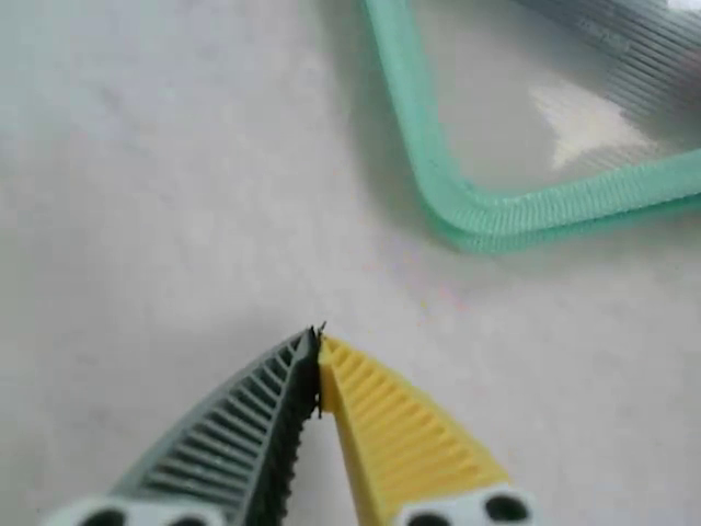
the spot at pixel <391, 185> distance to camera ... 6.3in
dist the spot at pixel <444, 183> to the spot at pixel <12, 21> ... 6.5in
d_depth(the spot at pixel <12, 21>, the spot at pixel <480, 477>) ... 3.6in
